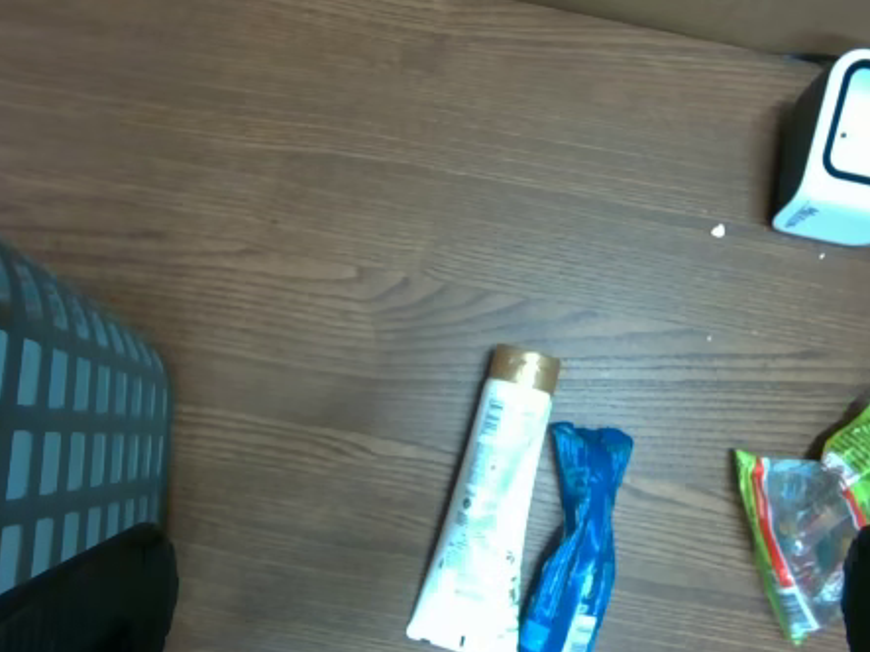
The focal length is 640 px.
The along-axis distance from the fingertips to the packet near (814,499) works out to 11.7 inches.
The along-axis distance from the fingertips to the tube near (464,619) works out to 9.2 inches.
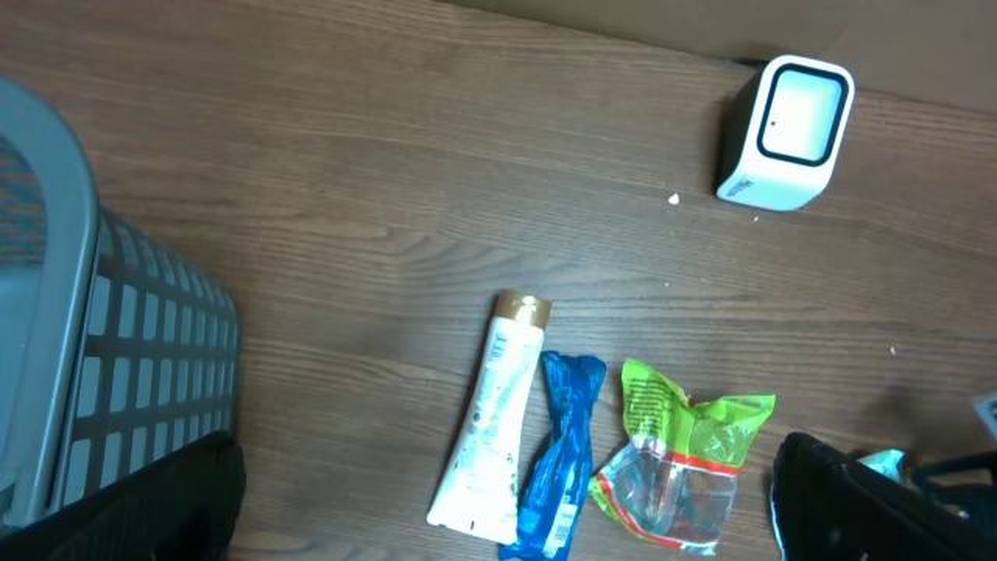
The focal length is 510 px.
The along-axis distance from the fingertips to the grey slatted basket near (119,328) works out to 5.5 inches.
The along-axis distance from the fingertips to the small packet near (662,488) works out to 9.1 inches.
